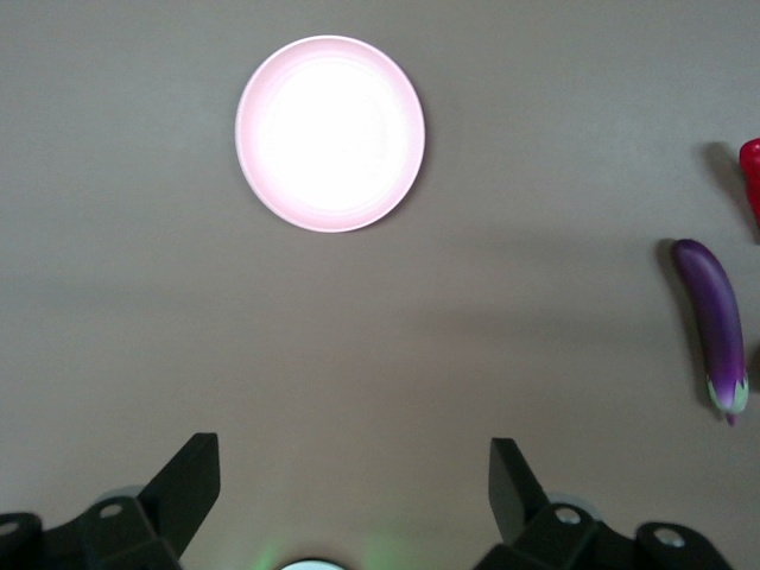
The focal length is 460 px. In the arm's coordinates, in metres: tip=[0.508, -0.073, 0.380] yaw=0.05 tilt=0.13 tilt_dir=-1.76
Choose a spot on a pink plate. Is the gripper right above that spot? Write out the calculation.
Pink plate: pixel (330, 124)
Spot straight below the gripper: (384, 274)
Offset right in the image ≈ -0.054 m
Offset up in the image ≈ 0.168 m
Image right, in the arm's axes = (cos(yaw), sin(yaw)) = (cos(0.05), sin(0.05)) = (0.999, 0.050)
Image up, in the arm's axes = (-sin(yaw), cos(yaw)) = (-0.050, 0.999)
Move = offset right × image right + offset up × image up = -0.054 × (0.999, 0.050) + 0.168 × (-0.050, 0.999) = (-0.062, 0.165) m
Goal = tip + move = (0.508, -0.073) + (-0.062, 0.165) = (0.446, 0.092) m
Length of the move = √((-0.062)² + 0.165²) = 0.176 m
Lined up (within 0.02 m)? 0.176 ≥ 0.02, so no
